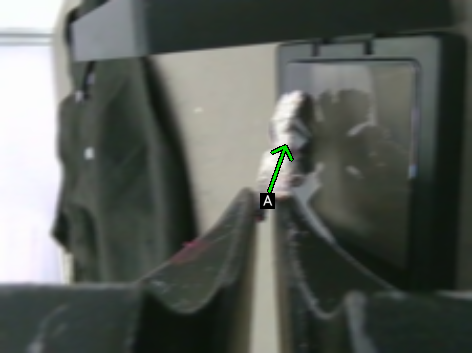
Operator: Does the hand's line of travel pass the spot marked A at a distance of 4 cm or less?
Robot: Yes.
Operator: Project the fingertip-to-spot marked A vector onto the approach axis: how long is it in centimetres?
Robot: ~0.6 cm.
